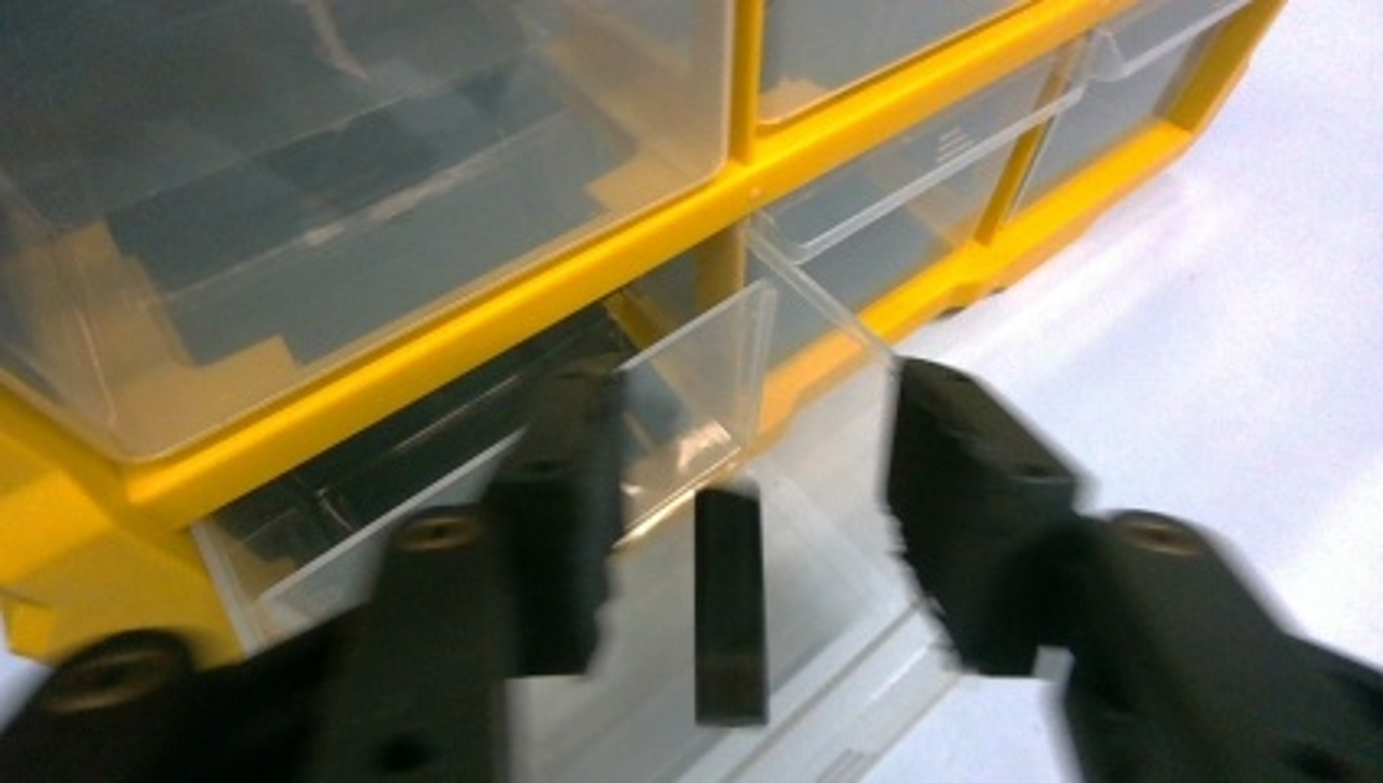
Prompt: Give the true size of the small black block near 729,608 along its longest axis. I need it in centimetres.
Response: 6.1 centimetres

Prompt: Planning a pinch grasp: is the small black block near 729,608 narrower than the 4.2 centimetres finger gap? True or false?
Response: True

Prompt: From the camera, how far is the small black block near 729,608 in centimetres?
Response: 17.5 centimetres

